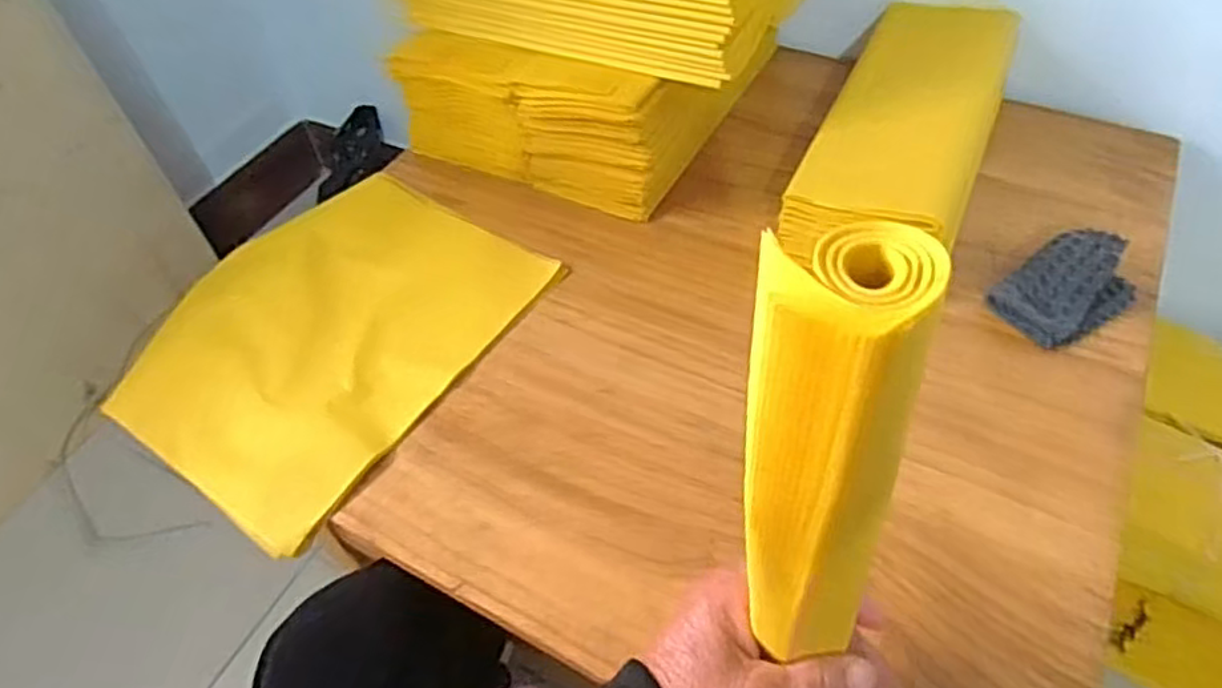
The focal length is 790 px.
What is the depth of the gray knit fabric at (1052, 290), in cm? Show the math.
Edge pixels: (1003, 321), (1125, 241)
Physical span ≈ 11.1 cm
Span in pixels = √((1125 − 1003)² + (321 − 241)²) = 146 px
Distance = focal length × physical span ÷ span in pixels = 790 × 11.1 ÷ 146 = 60.1 cm
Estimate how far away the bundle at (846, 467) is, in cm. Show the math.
Edge pixels: (857, 222), (818, 657)
Physical span ≈ 14.7 cm
Span in pixels = √((857 − 818)² + (657 − 222)²) = 437 px
Distance = focal length × physical span ÷ span in pixels = 790 × 14.7 ÷ 437 = 26.6 cm
